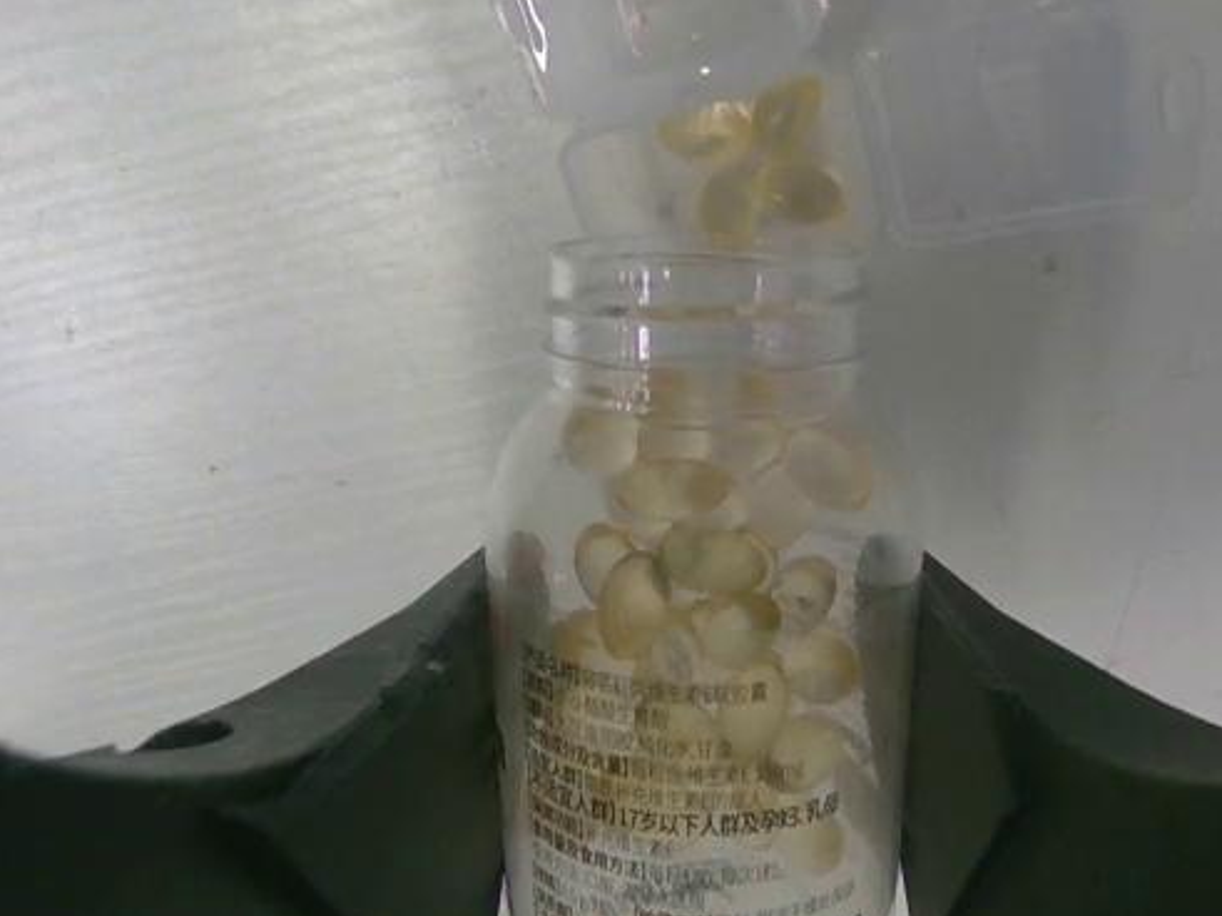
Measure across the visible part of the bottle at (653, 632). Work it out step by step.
Actual size ~ 4.8 cm
Edge pixels: (494, 632), (912, 632)
Apparent size = 912 - 494 = 418 px
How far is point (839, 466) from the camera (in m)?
0.10
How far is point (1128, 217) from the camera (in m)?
0.15
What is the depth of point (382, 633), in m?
0.10
